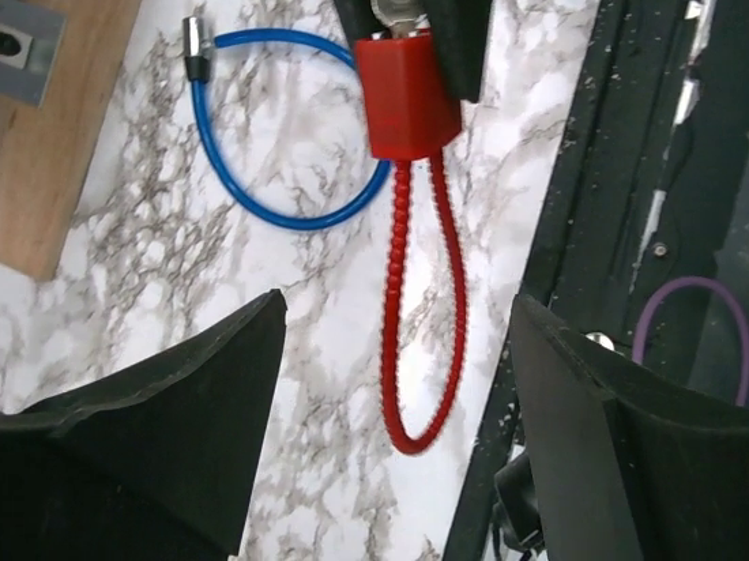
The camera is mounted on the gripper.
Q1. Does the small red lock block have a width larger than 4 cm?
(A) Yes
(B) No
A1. B

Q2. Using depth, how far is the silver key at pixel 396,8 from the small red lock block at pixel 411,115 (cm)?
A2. 3 cm

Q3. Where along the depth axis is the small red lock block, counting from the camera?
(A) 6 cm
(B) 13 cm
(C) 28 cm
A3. B

